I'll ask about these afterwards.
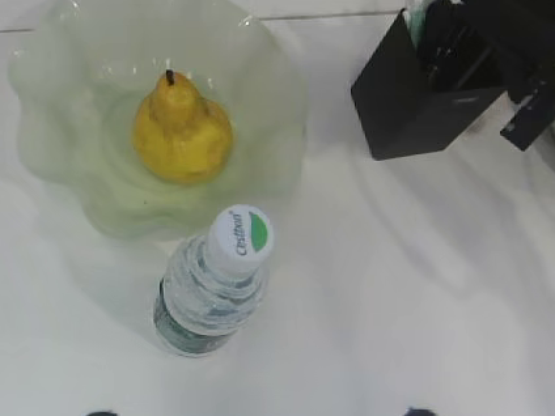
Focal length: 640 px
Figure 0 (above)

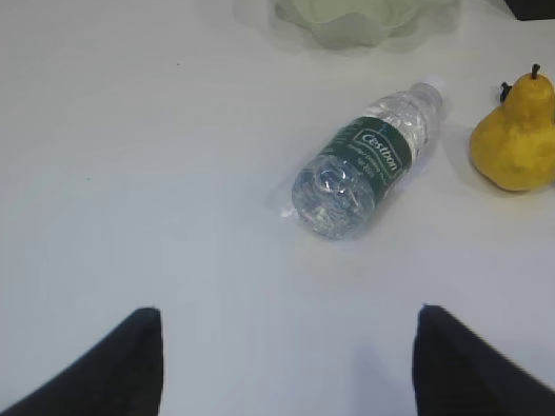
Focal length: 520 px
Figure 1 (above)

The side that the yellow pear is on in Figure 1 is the right.
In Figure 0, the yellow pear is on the left.
